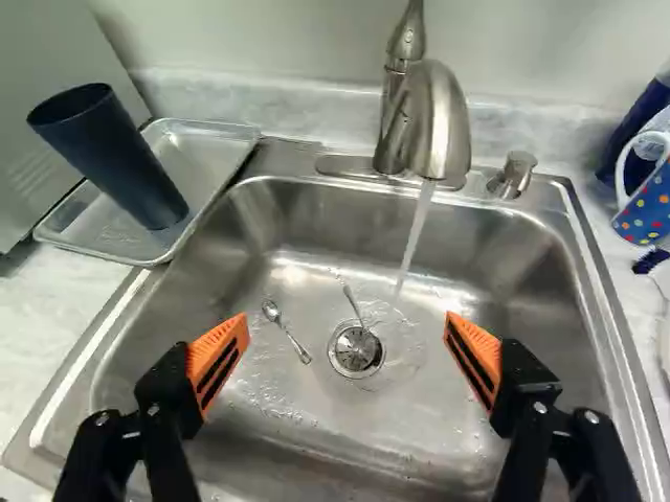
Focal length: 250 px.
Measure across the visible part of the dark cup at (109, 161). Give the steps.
Real span: about 7.8 cm
Endpoints: (91, 180), (138, 133)
Span in pixels = sqrt((138 - 91)^2 + (180 - 133)^2) = 66 px
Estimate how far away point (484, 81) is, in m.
0.38
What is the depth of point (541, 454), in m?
0.09
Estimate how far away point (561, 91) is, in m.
0.37
